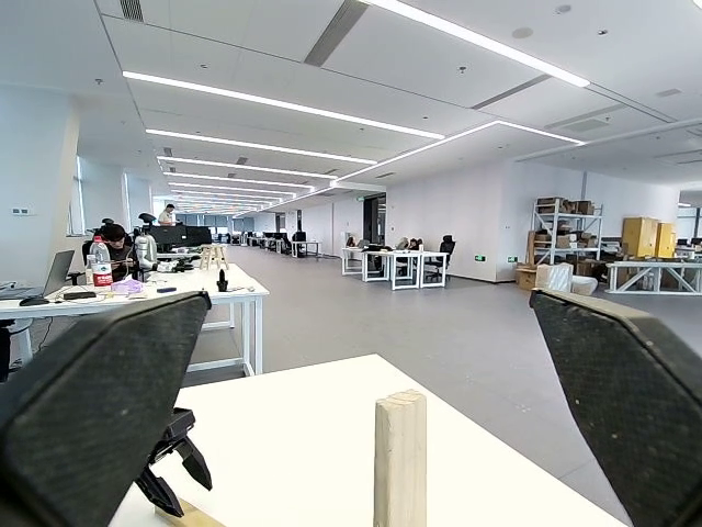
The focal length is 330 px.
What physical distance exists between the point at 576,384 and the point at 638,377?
0.73 inches

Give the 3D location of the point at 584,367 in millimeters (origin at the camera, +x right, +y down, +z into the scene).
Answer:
(48, 19, 74)

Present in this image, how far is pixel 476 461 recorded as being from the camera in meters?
0.522

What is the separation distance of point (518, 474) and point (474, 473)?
6.3cm

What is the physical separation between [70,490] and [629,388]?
0.313 feet

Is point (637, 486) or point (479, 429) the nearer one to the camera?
point (637, 486)

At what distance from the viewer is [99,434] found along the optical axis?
5.5 centimetres

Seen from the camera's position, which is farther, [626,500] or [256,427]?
[256,427]

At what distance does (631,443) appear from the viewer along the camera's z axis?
0.206 feet

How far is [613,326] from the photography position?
6.5 centimetres

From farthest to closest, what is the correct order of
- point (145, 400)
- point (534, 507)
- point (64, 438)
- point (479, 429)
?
1. point (479, 429)
2. point (534, 507)
3. point (145, 400)
4. point (64, 438)

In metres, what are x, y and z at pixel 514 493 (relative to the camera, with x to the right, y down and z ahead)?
(0.205, 0.293, 0.458)

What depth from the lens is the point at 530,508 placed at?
432 mm

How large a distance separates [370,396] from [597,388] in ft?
2.263

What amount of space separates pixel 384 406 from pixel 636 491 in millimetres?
187

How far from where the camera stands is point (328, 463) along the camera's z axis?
52.1cm

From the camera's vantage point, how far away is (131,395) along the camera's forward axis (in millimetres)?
64

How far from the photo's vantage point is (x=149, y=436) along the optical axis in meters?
0.074

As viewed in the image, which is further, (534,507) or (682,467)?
(534,507)

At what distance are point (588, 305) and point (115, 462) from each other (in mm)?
99

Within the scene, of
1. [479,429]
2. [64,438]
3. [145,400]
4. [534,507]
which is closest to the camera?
[64,438]

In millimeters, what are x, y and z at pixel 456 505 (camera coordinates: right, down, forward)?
(120, 298, 441)

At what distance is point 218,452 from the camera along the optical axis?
54.1 centimetres
